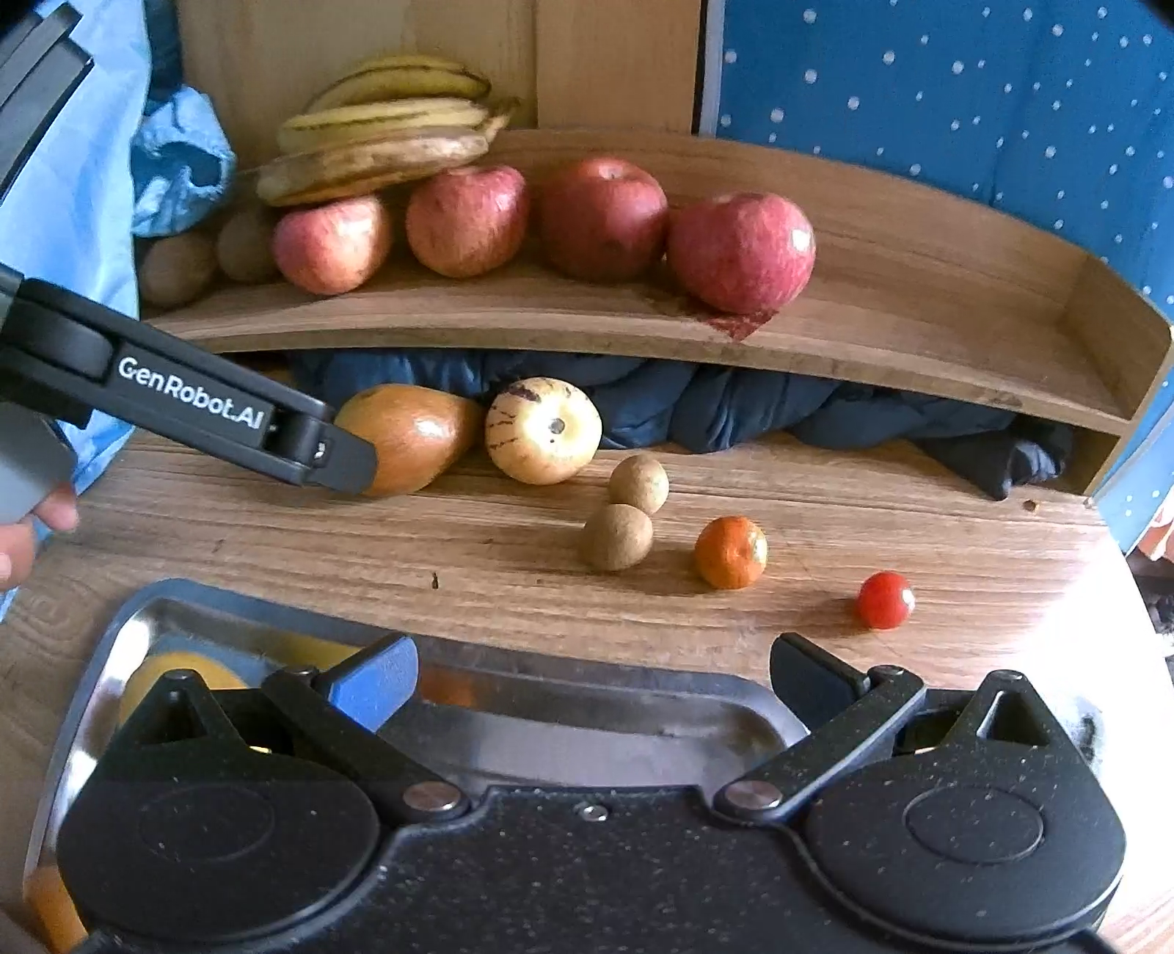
To get the yellow-brown pear-shaped fruit near 408,437 over to the red cherry tomato near 885,600, would it have to go right or left in the image?

right

In this photo, with respect to the red cherry tomato near 885,600, does the steel tray near 624,705 appear left or right?

left

Is the striped pale melon too wide to grasp if the fingers open to 80 millimetres?

No

With respect to the striped pale melon near 544,431, what is the relative position of the red cherry tomato near 885,600 along the camera's left/right, up/down and forward/back axes? [millimetres]

137 right / 69 down / 36 back

When the yellow-brown pear-shaped fruit near 408,437 is moved to the red cherry tomato near 885,600, is the motion up or down in the image?

down

In the image, does the striped pale melon appear up or down from the steel tray near 624,705?

up

